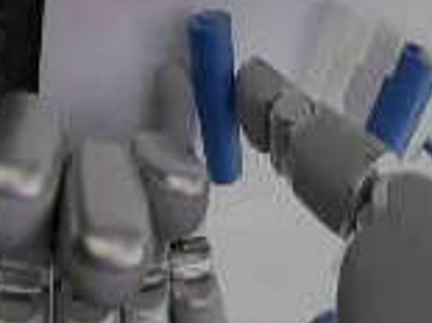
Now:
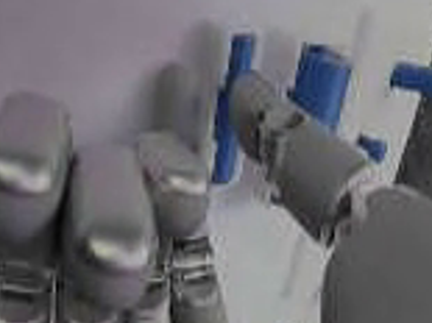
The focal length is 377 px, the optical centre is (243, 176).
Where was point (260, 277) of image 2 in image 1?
[316, 244]
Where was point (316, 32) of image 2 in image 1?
[406, 31]
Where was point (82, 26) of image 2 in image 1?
out of view
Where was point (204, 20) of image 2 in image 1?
out of view
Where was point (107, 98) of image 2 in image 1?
[233, 37]
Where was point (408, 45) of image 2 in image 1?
out of view
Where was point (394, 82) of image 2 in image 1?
out of view
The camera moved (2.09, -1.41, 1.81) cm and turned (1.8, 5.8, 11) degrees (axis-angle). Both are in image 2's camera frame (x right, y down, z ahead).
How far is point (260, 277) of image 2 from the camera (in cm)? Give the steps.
In image 1: (316, 244)
Lens distortion: too large to triangulate
Depth ~ 24.0 cm
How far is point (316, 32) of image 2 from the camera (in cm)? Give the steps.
In image 1: (406, 31)
Lens distortion: too large to triangulate
Depth ~ 18.7 cm
